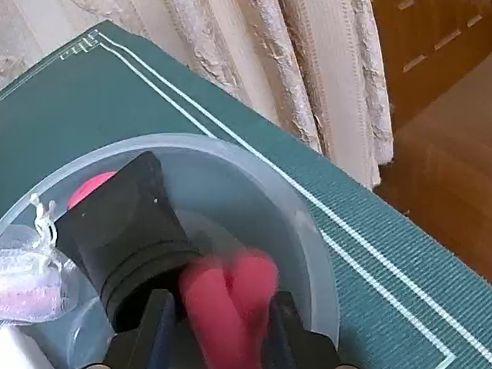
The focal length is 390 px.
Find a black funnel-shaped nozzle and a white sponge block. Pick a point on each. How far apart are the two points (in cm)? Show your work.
Black funnel-shaped nozzle: at (124, 235), depth: about 16.0 cm
White sponge block: at (14, 365), depth: about 16.0 cm
Offset in the image plane: about 9.2 cm
Depth offset = 16.0 - 16.0 = 0.0 cm
Distance = sqrt(offset in the image plane^2 + depth offset^2) = sqrt(9.2^2 + 0.0^2) = 9.2 cm
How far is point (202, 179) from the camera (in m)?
0.202
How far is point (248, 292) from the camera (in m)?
0.129
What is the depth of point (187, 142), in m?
0.206
